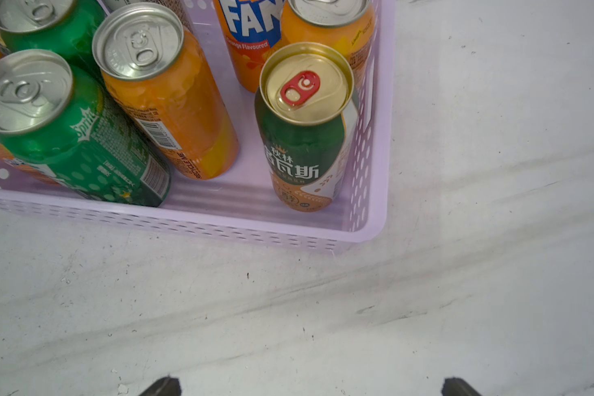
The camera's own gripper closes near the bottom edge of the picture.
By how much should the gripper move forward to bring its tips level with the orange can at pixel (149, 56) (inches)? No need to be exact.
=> Counting only the direction the gripper points, the orange can at pixel (149, 56) is ahead of the jaw tips by 5in.
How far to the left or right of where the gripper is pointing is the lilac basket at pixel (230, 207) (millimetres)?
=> The left/right gap between the gripper fingers and the lilac basket at pixel (230, 207) measures 80mm left.
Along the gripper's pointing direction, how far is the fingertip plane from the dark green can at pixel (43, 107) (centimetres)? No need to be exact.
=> The axial distance from the jaws to the dark green can at pixel (43, 107) is 11cm.
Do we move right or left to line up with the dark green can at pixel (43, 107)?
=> In this image, the dark green can at pixel (43, 107) sits on the gripper's left.
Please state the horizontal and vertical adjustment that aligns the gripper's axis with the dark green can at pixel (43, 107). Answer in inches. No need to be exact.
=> The alignment correction needed for the dark green can at pixel (43, 107) in the gripper's frame is 6in left and 3in up.
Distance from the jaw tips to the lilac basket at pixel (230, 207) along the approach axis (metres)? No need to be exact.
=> The approach-axis offset between the TCP and the lilac basket at pixel (230, 207) is 0.18m.
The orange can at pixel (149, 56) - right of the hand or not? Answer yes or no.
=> No
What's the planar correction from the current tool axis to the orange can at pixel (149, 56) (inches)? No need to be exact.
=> Aligning the claw with the orange can at pixel (149, 56) in the end effector's frame takes 4in left and 4in up.
